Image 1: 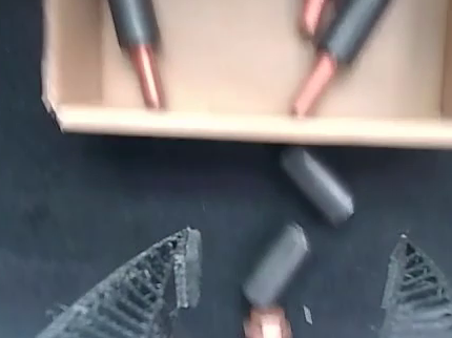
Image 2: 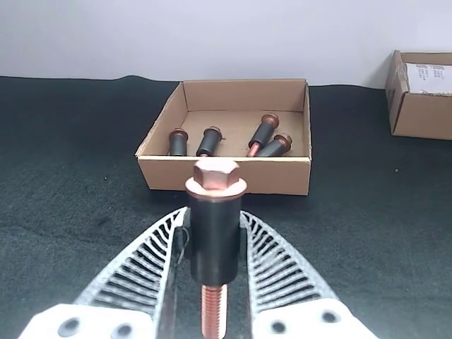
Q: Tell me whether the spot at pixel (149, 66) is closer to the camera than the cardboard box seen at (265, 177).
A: no
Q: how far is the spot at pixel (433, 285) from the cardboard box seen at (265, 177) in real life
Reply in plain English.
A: The distance is about 5.6 inches.
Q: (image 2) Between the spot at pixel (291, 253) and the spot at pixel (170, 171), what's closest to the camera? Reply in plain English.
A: The spot at pixel (291, 253) is in front.
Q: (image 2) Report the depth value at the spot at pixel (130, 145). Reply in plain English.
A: Around 15.0 inches.
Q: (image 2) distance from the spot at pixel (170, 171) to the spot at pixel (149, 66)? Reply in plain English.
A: About 10.8 inches apart.
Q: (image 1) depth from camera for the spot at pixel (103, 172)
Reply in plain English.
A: Its depth is about 8.8 inches.
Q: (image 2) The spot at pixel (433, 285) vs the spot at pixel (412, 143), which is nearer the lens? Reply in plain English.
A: The spot at pixel (433, 285), I think.
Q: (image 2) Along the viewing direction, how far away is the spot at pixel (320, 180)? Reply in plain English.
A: Approximately 12.0 inches.
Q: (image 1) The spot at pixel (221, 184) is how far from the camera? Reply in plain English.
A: 8.6 inches, roughly.
